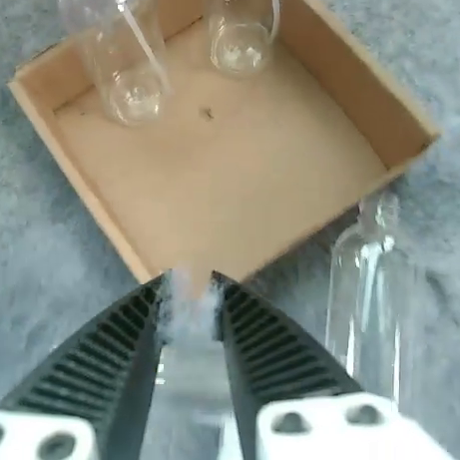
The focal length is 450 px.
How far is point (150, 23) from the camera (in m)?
0.247
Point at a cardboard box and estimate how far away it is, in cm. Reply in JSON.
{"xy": [241, 191], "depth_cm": 24.8}
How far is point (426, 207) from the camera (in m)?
0.239
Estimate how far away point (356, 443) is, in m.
0.070
